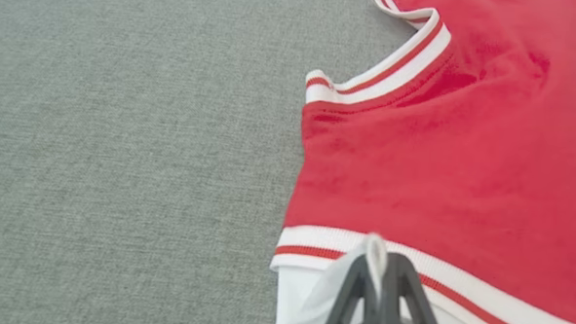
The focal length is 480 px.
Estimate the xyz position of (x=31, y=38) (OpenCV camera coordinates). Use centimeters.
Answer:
(-12.5, -5.9, 27.0)

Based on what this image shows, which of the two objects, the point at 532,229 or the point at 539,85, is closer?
the point at 532,229

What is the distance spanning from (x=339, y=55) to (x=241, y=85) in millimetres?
56

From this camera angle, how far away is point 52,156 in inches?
8.19

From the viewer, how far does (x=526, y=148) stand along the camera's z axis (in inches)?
7.33

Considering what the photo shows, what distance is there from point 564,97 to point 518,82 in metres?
0.02

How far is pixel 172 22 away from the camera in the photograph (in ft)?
0.93

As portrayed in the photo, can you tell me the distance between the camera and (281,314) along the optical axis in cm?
15.5

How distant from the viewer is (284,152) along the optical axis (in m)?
0.21

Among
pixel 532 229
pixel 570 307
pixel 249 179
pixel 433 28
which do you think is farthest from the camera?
pixel 433 28

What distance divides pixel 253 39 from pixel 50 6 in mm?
115

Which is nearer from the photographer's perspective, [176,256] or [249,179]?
[176,256]

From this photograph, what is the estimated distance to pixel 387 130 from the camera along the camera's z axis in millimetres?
205

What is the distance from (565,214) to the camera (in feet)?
0.53

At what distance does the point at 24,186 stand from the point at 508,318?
0.18 meters

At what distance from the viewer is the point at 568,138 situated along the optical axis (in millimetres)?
183

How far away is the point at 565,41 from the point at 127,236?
22.3 centimetres

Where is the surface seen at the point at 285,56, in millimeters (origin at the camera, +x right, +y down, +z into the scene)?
(0, -53, 259)

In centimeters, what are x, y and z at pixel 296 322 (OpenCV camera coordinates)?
(0.3, 5.1, 14.5)

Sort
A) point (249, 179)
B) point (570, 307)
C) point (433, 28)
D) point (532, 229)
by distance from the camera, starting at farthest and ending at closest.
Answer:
1. point (433, 28)
2. point (249, 179)
3. point (532, 229)
4. point (570, 307)

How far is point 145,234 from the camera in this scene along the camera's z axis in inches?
7.10

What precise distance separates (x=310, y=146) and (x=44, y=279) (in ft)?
0.35

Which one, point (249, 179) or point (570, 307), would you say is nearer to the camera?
point (570, 307)
